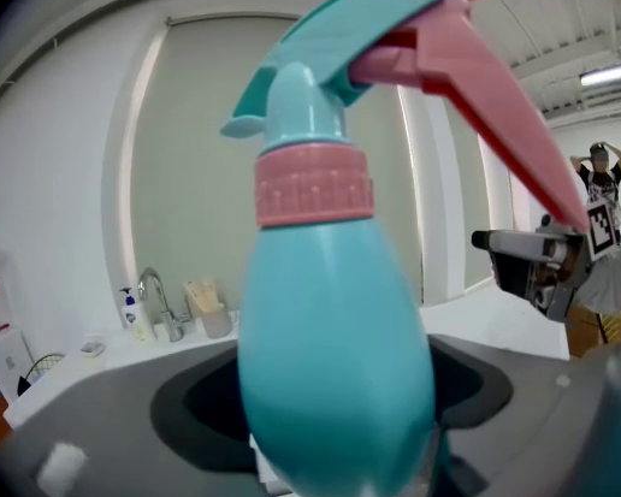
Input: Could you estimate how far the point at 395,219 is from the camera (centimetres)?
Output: 96.3 cm.
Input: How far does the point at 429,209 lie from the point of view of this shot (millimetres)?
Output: 925 mm.
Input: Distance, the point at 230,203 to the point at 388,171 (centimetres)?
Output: 83.9 cm.
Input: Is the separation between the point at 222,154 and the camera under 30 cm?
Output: No.
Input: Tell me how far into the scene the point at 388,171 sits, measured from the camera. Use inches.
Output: 36.7 in.
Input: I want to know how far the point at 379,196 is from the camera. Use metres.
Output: 0.929 m.
